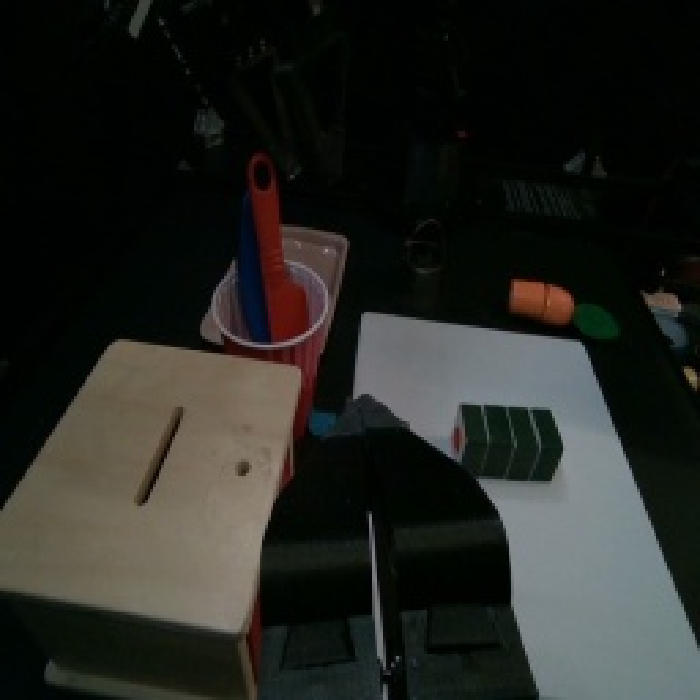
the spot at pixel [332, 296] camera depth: 0.545 meters
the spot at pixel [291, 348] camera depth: 0.331 meters
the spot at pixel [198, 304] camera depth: 0.550 meters
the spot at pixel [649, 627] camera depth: 0.308 meters
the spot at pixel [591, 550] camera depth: 0.342 meters
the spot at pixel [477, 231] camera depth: 0.681 meters
